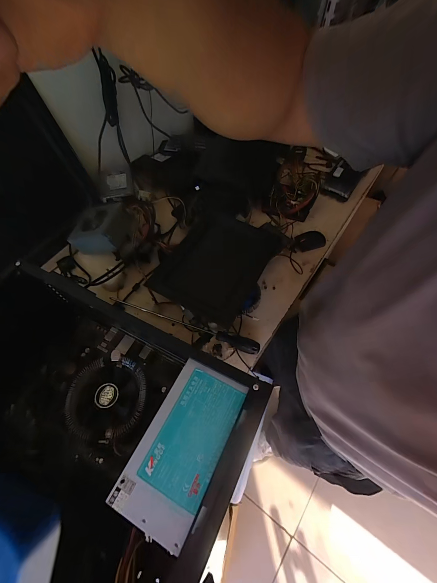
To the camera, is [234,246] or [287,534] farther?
[287,534]

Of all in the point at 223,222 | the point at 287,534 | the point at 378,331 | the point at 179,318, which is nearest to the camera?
the point at 378,331

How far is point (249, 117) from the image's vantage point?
0.233 metres

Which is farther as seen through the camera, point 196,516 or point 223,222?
point 223,222

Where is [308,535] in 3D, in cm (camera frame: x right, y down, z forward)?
(35.3, 95.5, 99.0)

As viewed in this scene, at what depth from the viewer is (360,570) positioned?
3.082 ft

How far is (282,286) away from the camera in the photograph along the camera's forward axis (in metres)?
0.678

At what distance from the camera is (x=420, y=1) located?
0.170 m

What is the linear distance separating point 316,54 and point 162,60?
0.147 metres

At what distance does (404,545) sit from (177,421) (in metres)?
1.303

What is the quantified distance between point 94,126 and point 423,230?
0.685m

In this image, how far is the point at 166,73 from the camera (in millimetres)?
151

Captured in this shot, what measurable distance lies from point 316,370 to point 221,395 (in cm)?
19.0

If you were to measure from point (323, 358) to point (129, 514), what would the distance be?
0.879 ft

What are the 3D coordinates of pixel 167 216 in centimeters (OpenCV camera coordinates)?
(-15.4, -22.6, 75.9)

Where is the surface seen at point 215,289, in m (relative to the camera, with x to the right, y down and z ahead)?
(-0.006, -0.005, 0.612)

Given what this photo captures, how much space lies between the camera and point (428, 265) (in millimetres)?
194

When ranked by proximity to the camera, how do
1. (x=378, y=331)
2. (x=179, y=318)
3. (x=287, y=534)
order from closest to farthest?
(x=378, y=331), (x=179, y=318), (x=287, y=534)

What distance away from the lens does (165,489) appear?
205 mm

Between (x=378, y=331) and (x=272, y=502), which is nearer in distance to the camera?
(x=378, y=331)

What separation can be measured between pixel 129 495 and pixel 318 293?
1.235ft

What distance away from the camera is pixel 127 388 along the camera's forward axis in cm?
32.9

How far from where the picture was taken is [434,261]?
0.190 meters
